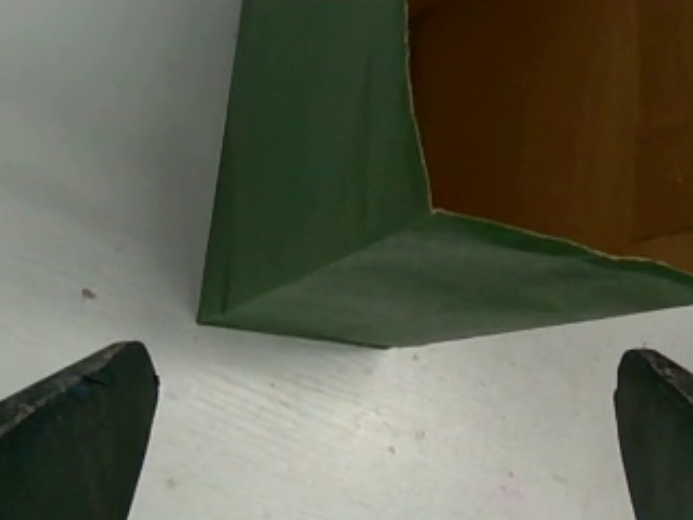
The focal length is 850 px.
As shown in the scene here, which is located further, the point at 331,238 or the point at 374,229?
the point at 331,238

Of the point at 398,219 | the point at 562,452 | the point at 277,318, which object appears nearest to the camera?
the point at 398,219

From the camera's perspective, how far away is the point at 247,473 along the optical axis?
1.492 ft

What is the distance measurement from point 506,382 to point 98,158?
0.271 meters

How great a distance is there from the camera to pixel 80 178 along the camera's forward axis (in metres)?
0.451

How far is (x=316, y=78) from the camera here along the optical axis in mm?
313

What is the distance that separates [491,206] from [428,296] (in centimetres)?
10.3

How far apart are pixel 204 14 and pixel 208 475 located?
0.257 meters

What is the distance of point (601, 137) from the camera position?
32.2 cm

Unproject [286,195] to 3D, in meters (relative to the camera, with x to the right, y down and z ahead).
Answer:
(-0.023, -0.025, 0.335)

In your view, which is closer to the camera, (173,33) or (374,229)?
(374,229)

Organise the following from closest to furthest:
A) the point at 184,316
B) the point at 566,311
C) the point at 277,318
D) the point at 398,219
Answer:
the point at 398,219, the point at 566,311, the point at 277,318, the point at 184,316

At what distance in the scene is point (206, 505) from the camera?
445 millimetres

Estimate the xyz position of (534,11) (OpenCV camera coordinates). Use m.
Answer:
(0.087, -0.114, 0.386)

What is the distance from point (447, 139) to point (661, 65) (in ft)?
0.556

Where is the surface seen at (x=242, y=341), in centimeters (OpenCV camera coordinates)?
(-5.6, 4.5, 46.7)

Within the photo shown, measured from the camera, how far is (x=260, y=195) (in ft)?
1.227

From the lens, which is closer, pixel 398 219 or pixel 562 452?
pixel 398 219

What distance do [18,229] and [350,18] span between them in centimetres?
23.8

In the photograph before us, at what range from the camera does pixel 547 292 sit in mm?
276

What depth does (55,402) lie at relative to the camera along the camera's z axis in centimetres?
11.6

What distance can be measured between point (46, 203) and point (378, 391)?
20.6cm

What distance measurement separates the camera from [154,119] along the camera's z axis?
47.1cm
